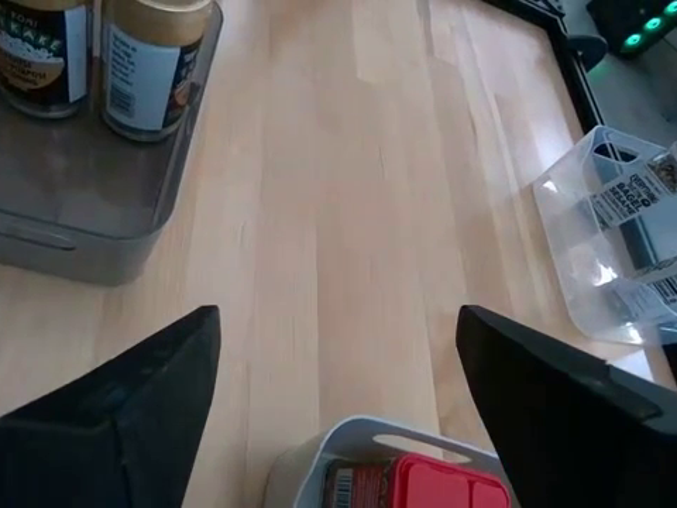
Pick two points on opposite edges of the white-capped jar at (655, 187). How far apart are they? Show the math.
Physical span ≈ 3.9 cm
Endpoints: (644, 165), (662, 200)
Span in pixels = √((662 − 644)² + (200 − 165)²) = 39 px
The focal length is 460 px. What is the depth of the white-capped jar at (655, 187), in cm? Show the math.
Depth = focal length × physical span / span in pixels = 460 × 3.9 / 39 = 46.0 cm
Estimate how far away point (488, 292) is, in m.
0.402
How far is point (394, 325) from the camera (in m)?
0.350
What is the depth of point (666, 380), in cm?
43.8
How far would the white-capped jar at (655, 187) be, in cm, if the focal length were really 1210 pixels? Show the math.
Depth = focal length × physical span / span in pixels = 1210 × 3.9 / 39 = 121.0 cm
